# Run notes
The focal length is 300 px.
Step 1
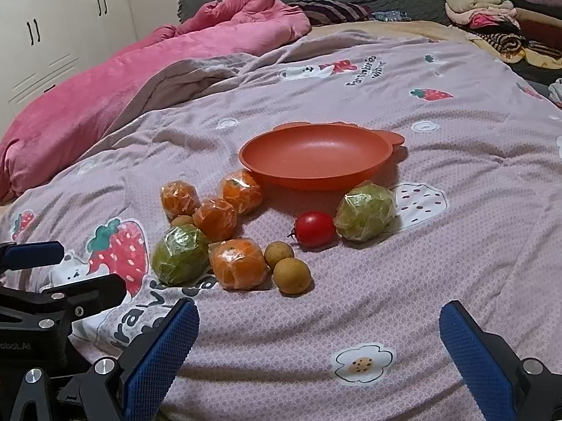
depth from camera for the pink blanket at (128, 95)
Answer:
The pink blanket at (128, 95) is at a depth of 44.6 cm.
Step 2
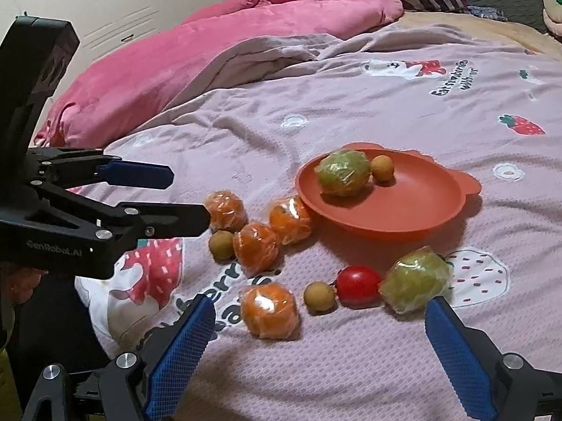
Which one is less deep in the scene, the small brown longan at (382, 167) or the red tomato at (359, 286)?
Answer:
Between the small brown longan at (382, 167) and the red tomato at (359, 286), the one that comes first in depth is the red tomato.
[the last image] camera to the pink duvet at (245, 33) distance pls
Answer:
Relative to the camera, the pink duvet at (245, 33) sits at a depth of 53.0 cm.
